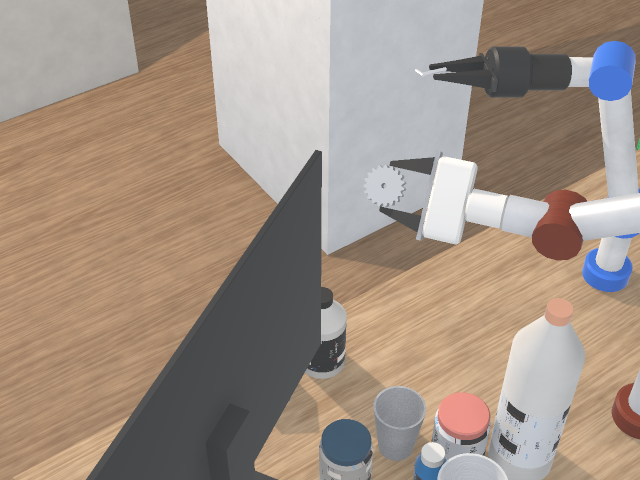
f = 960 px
[request] How far apart are the cup seen at column 398, row 413 and the bottle seen at column 429, row 462 in real space, point to point?
[reply] 0.12 metres
[request] From where the camera sits, does pixel column 630, row 230 lie nearer than pixel column 491, row 398?
[reply] yes
[request] the bottle seen at column 429, row 462 further than 0.51 metres from cam
[reply] yes
[request] What depth would a depth sensor at the camera report for the gear seen at column 378, row 189?
[reply] 1.25 metres
[request] closest to cam between the cup seen at column 398, row 413 and pixel column 291, row 57?
[reply] the cup seen at column 398, row 413
[request] Taking depth into account, what's the distance between the gear seen at column 378, row 189 and the jar seen at column 345, row 451?
[reply] 0.34 metres
